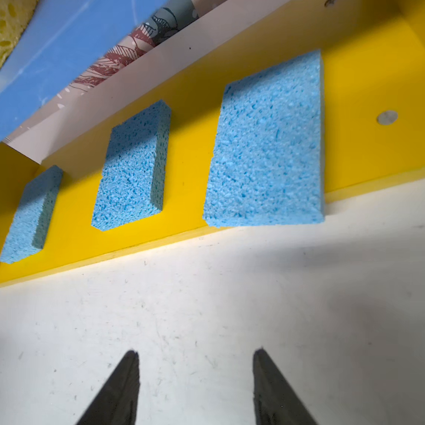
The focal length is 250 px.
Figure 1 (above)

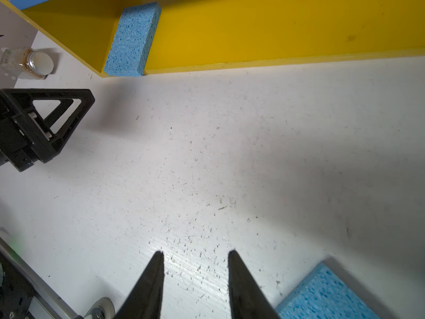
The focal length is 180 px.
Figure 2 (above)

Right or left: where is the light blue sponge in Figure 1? left
